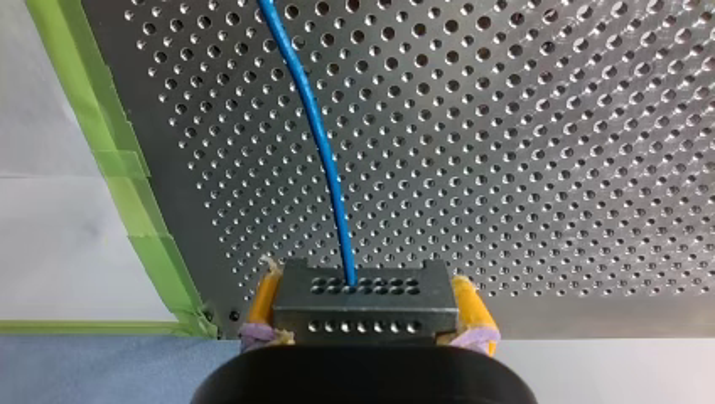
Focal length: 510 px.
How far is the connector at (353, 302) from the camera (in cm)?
11.5
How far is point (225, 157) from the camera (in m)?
0.407
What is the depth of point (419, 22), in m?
0.324
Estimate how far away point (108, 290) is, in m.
0.535
